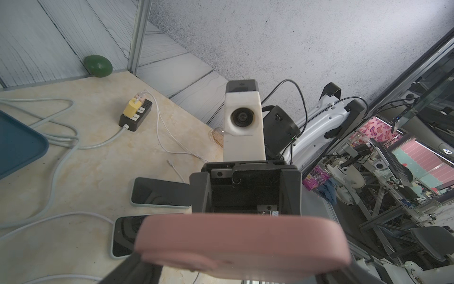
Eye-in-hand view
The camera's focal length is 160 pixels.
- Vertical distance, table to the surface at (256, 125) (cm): 33.2
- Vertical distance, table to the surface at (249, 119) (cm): 33.3
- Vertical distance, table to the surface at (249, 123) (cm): 33.0
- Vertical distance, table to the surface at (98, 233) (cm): 0.0
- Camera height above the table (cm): 38.0
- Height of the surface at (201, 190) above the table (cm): 26.7
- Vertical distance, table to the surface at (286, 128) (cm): 32.1
